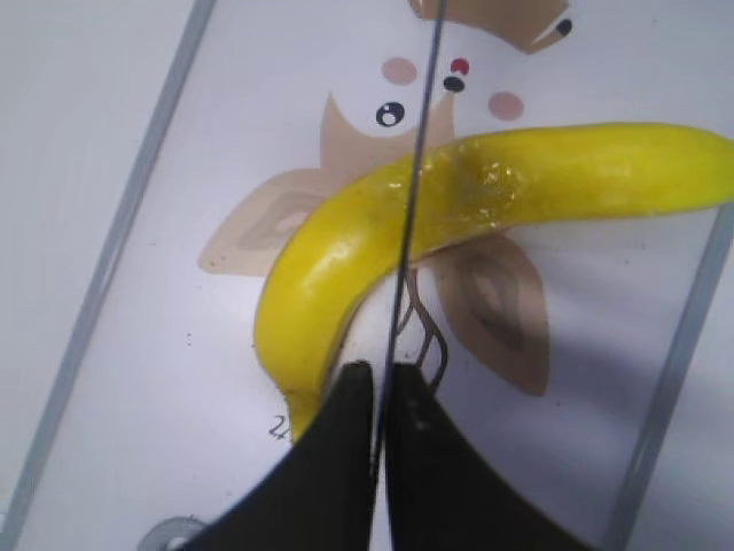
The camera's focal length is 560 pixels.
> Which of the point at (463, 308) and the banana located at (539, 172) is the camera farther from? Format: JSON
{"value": "point at (463, 308)"}
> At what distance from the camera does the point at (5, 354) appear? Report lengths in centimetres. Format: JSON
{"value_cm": 23.7}
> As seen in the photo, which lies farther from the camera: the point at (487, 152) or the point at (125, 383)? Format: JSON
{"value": "point at (125, 383)"}
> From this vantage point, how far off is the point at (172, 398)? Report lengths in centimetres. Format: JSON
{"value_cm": 22.7}
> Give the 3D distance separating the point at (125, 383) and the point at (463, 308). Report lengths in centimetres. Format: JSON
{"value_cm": 13.9}
